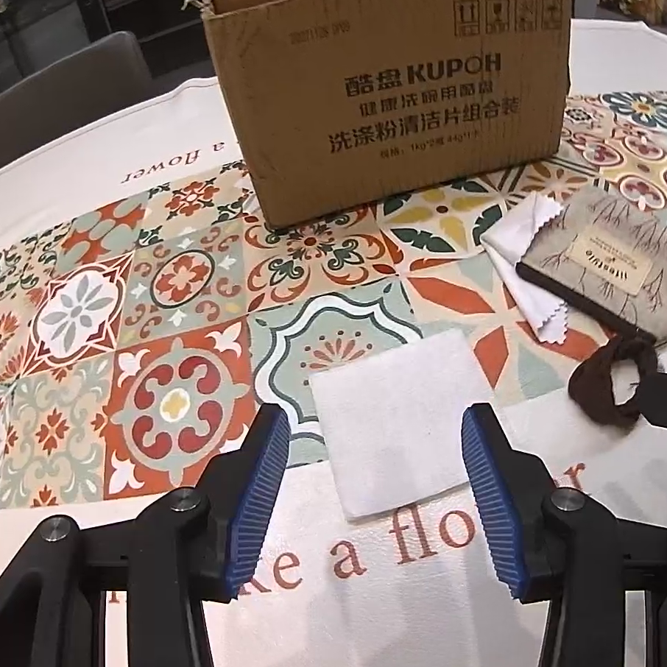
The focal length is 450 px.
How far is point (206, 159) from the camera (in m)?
0.40
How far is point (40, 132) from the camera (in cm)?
56.3
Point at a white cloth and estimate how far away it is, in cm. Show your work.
Position in the image: (389, 411)
Endpoints: (327, 449), (493, 396)
Apparent size = sqrt((493 - 327)**2 + (449 - 396)**2) = 174 px
Actual size ~ 8.0 cm
Distance = focal length * actual size / apparent size = 450 * 8.0 / 174 = 20.7 cm
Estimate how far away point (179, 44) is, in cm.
268.5
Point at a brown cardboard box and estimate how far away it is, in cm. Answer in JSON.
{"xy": [378, 79], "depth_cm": 24.1}
